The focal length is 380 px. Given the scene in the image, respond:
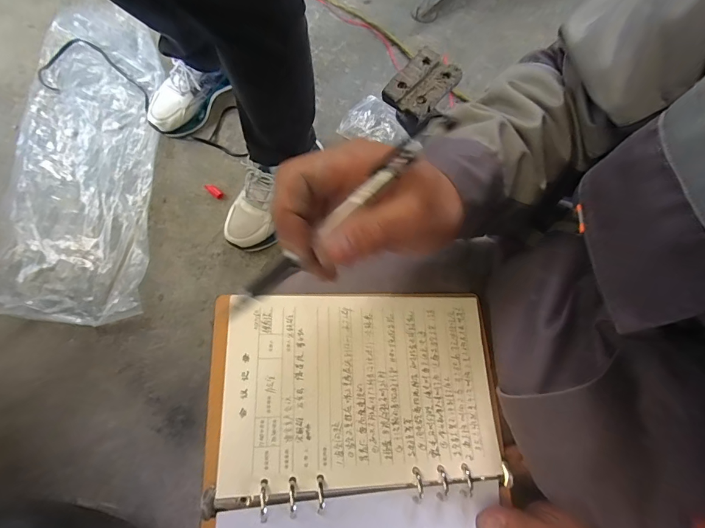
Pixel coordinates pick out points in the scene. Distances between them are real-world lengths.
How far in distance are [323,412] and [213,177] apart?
633mm

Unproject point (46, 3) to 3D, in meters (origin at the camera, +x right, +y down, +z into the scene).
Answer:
(-0.744, -0.633, 0.922)

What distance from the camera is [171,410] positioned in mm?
662

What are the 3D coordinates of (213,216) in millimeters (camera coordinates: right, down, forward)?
(-279, -95, 765)

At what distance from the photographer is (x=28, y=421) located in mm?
658

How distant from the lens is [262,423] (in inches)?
10.73

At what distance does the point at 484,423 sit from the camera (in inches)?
11.85

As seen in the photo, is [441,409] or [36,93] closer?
[441,409]

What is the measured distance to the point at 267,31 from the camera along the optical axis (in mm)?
420

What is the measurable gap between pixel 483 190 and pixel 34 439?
2.711 ft

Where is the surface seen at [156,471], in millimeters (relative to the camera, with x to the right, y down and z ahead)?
(-329, 350, 638)

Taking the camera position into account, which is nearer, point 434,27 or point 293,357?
point 293,357

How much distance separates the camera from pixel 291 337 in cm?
29.9

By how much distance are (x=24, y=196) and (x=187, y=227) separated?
1.009 feet

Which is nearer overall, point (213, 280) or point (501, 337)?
point (501, 337)

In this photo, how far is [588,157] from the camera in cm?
30.0

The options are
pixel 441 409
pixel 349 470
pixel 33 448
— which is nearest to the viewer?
pixel 349 470

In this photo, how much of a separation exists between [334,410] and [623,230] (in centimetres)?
22.0

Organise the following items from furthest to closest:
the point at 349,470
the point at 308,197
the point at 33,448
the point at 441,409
the point at 33,448 > the point at 441,409 > the point at 349,470 > the point at 308,197

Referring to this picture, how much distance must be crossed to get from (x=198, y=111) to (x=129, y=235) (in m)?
0.29

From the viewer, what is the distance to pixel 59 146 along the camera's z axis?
2.559 feet

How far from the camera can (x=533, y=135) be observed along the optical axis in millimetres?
272

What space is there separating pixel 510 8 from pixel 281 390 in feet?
3.39
